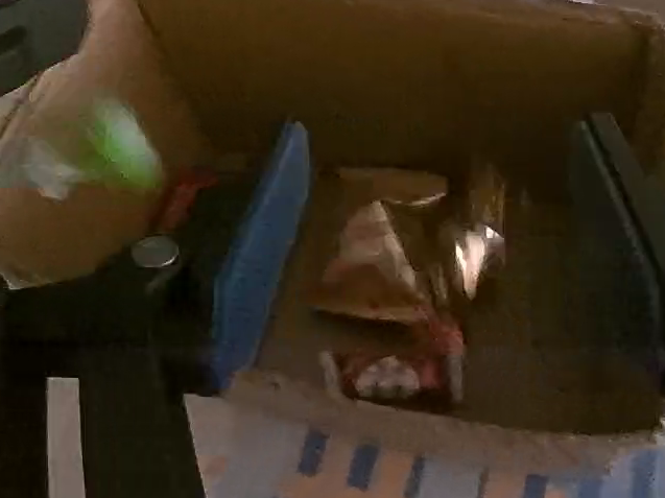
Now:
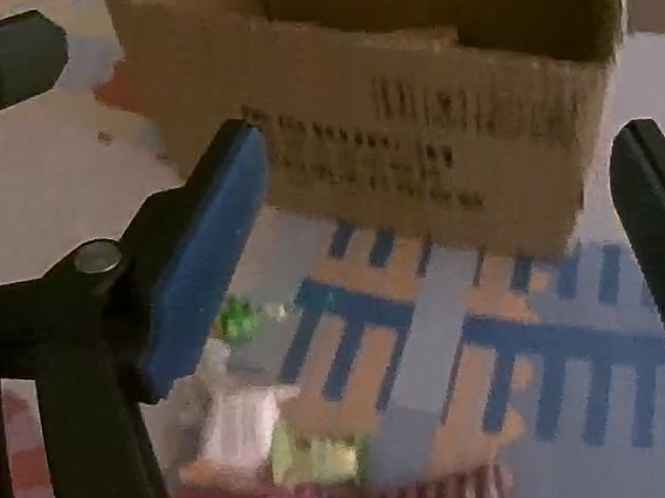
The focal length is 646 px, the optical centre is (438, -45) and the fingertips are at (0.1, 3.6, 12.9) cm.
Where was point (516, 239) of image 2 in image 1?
[527, 456]
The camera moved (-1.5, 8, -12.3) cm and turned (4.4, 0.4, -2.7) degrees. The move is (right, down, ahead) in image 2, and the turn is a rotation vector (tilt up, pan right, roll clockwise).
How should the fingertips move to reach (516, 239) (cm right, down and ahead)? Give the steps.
In image 1: (527, 456)
Lens distortion: too large to triangulate
Estimated depth ~ 30.4 cm
Right of the camera ~ 3.9 cm
Down from the camera ~ 14.5 cm
From the fingertips = (right, down, depth) - fingertips = (3.9, 14.5, 30.4) - (0.1, 3.6, 12.9) = (3.8, 10.9, 17.5) cm
Is that point where the fingertips would close? no
